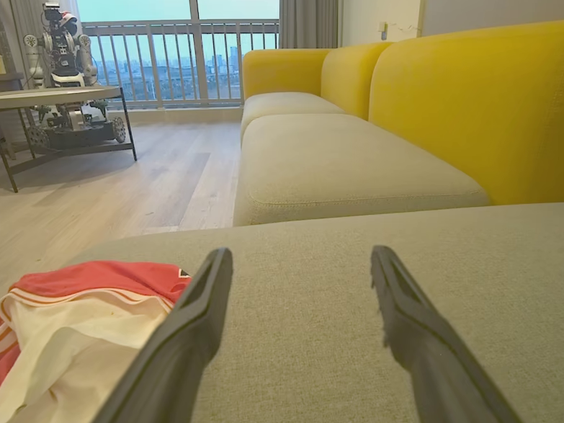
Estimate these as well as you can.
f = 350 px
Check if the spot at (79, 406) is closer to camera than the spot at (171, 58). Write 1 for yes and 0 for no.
1
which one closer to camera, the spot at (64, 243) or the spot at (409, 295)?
spot at (409, 295)
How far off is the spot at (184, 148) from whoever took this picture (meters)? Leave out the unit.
2.73
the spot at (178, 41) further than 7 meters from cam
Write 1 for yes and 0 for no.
0
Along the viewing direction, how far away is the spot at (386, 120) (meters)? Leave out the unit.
1.50
